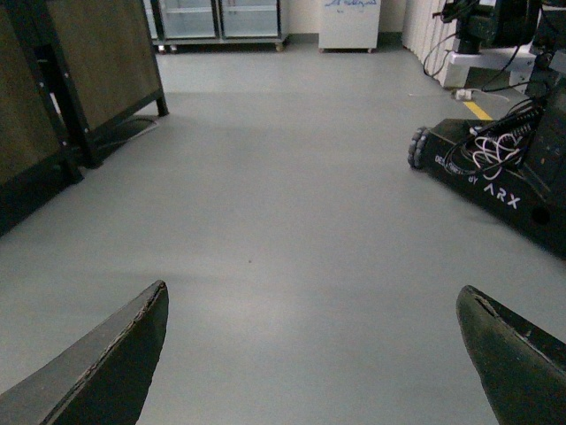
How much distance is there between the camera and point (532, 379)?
73 millimetres

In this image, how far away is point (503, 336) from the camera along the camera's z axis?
8.0 centimetres

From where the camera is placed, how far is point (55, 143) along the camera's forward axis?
1224 millimetres

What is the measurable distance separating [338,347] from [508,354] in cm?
66.1

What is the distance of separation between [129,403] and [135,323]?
18 mm

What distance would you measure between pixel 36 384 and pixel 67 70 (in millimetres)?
1460

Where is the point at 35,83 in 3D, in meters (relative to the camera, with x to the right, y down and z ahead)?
(-0.794, -0.427, 1.118)

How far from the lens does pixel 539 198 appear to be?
0.85 metres

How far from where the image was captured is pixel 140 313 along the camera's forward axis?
0.08 metres

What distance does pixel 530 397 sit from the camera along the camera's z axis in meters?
0.07

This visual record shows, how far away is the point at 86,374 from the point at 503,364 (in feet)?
0.29

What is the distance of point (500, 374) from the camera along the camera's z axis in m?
0.08

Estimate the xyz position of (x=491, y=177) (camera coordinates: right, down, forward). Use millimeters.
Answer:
(568, -108, 956)

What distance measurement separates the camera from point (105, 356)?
0.07 metres

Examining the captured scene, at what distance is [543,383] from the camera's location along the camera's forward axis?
0.07 m

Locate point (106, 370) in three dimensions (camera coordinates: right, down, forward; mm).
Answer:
(-35, 31, 70)
